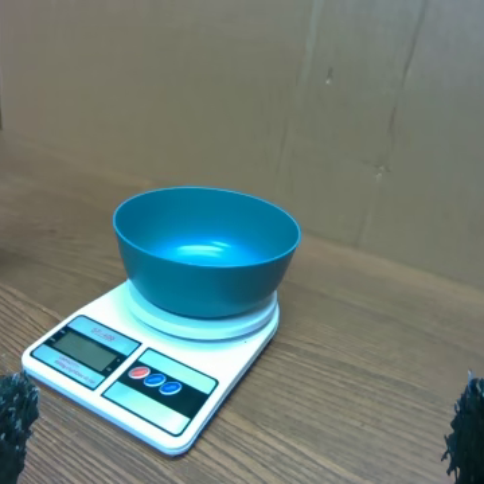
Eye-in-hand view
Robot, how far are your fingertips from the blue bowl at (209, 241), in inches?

15.0 inches

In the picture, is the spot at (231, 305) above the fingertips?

yes

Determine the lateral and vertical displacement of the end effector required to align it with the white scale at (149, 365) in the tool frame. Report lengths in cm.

left: 7.8 centimeters, down: 15.6 centimeters

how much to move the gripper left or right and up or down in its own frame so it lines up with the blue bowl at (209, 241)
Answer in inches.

left: 1.8 inches, down: 5.0 inches

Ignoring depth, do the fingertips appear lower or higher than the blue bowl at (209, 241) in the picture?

lower

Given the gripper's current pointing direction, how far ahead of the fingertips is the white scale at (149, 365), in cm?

19.3 centimeters

